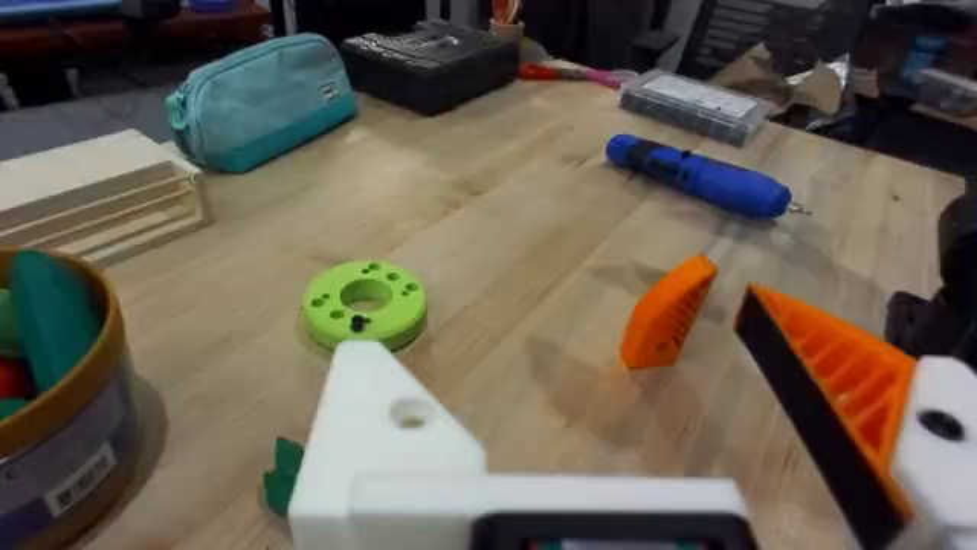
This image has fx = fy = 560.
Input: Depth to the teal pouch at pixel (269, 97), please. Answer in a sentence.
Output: The camera sees the teal pouch at pixel (269, 97) at a depth of 58.0 cm.
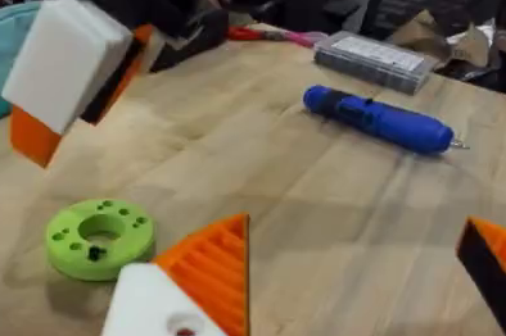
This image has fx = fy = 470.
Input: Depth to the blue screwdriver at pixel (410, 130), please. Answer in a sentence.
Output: The camera sees the blue screwdriver at pixel (410, 130) at a depth of 59.5 cm.
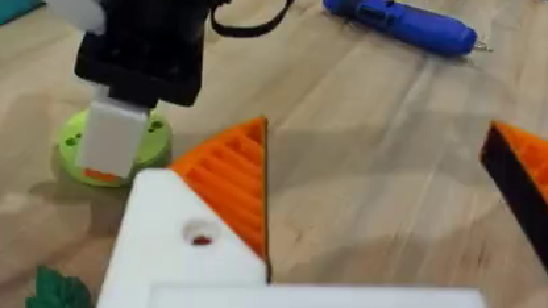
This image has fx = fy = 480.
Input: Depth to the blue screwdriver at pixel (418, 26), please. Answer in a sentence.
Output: The camera sees the blue screwdriver at pixel (418, 26) at a depth of 60.3 cm.
